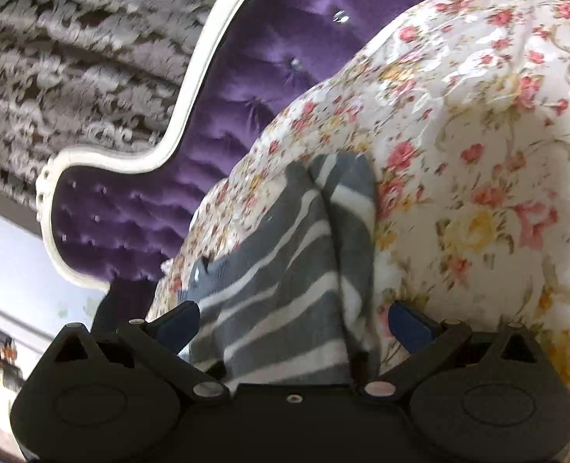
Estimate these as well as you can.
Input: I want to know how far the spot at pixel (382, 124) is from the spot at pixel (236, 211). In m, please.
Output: approximately 0.247 m
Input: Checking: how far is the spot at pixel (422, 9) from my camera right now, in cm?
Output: approximately 21.6 cm
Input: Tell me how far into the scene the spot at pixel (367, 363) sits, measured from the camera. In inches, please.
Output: approximately 5.3 in
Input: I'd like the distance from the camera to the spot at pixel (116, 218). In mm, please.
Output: approximately 728 mm
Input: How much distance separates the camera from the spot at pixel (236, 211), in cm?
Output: approximately 40.1 cm
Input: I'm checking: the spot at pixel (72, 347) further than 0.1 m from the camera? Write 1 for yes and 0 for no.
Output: 0
